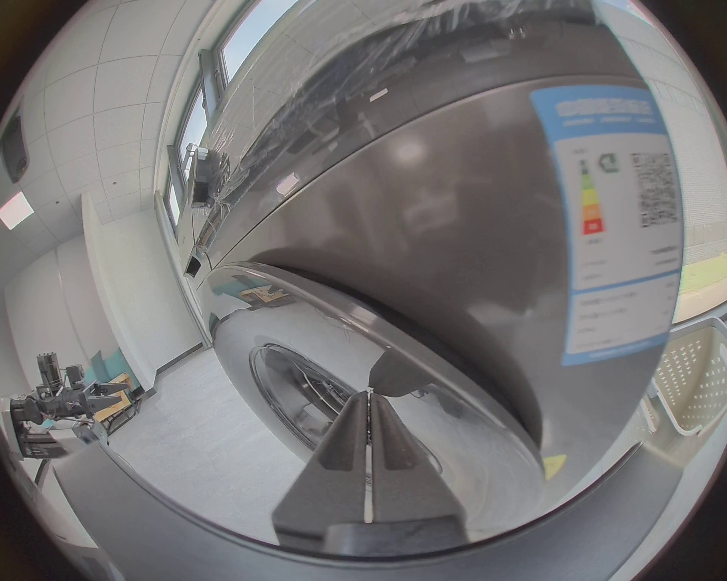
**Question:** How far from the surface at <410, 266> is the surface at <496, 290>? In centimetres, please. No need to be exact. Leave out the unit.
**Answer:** 4

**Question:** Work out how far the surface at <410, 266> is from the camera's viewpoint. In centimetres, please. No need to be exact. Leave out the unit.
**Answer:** 8

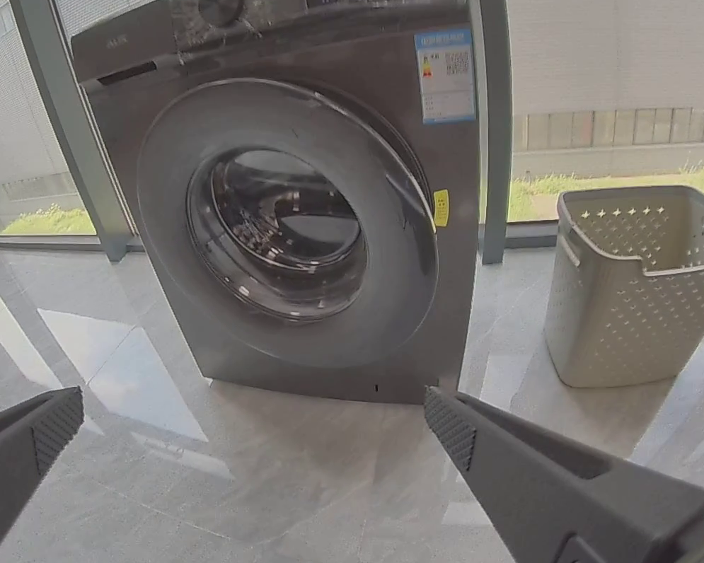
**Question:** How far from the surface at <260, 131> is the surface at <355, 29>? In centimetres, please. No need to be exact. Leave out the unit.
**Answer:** 18

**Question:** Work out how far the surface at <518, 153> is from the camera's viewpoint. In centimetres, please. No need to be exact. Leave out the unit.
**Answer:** 104

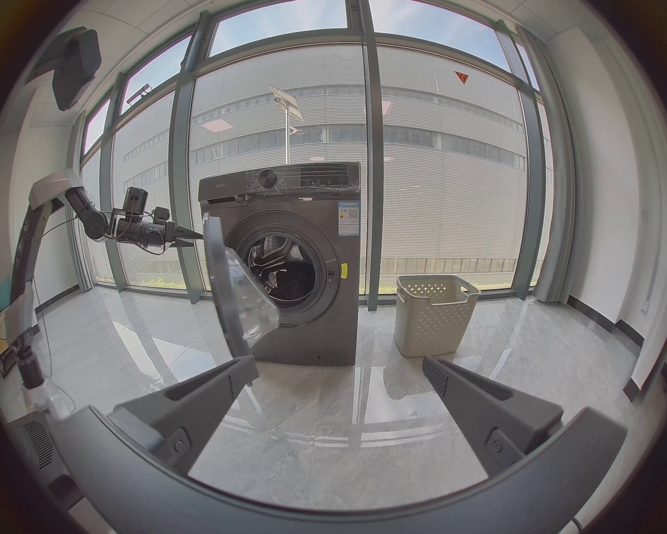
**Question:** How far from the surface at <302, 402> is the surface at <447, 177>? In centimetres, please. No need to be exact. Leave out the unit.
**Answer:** 151

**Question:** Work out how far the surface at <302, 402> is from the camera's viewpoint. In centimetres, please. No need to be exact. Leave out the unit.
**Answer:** 59

